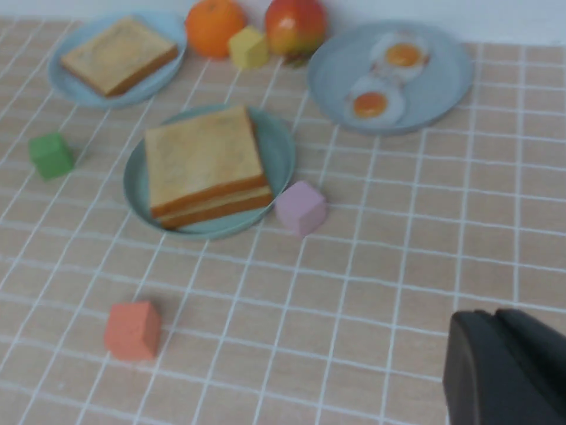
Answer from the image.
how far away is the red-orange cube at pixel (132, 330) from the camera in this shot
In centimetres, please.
45.2 centimetres

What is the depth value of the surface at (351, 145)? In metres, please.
0.594 metres

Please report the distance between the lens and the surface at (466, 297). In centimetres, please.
46.5 centimetres

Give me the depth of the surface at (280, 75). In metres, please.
0.682 metres

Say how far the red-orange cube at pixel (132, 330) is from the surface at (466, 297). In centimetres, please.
28.7 centimetres

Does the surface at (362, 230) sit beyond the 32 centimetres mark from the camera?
yes

